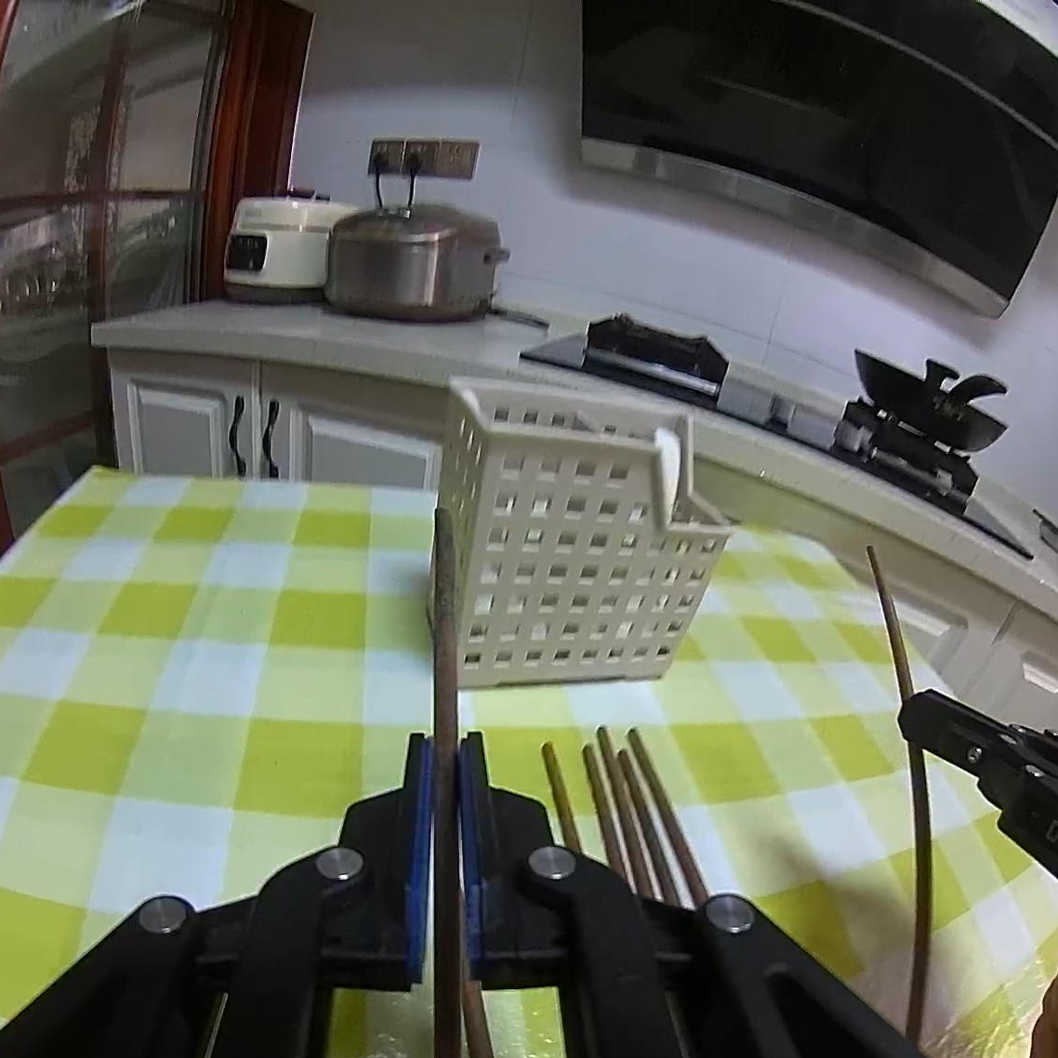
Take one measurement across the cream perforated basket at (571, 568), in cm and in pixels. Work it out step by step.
Actual size ~ 16.8 cm
Edge pixels: (578, 390), (597, 682)
Apparent size = sqrt((597 - 578)**2 + (682 - 390)**2) = 293 px
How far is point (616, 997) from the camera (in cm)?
5.1
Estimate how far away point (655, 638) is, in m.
0.318
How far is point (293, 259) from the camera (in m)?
0.914
